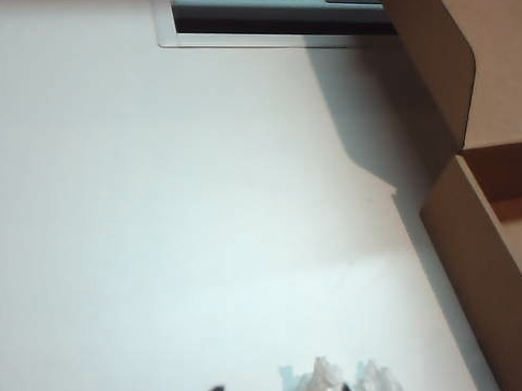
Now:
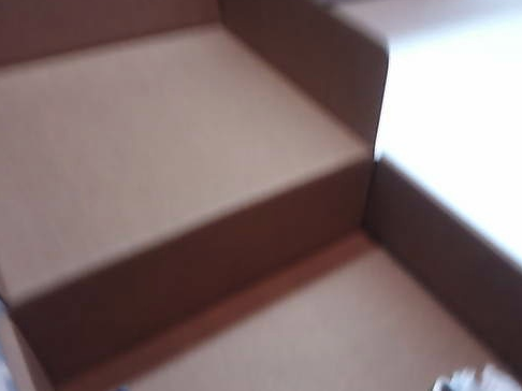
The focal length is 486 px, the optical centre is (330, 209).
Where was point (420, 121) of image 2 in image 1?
out of view
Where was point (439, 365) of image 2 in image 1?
out of view
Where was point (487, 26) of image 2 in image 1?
out of view
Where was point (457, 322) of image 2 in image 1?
out of view
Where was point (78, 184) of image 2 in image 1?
[486, 75]
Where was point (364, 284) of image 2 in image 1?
out of view
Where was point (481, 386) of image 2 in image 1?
out of view
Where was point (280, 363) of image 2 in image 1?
out of view
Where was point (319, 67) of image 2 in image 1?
out of view
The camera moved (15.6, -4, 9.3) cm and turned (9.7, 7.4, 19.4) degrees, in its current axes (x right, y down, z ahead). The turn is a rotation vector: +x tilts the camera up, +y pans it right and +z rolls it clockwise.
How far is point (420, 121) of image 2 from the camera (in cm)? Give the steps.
In image 1: out of view, so can't triangulate
Depth: about 42.2 cm
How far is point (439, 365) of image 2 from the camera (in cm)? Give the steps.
In image 1: out of view, so can't triangulate
Depth: about 25.5 cm
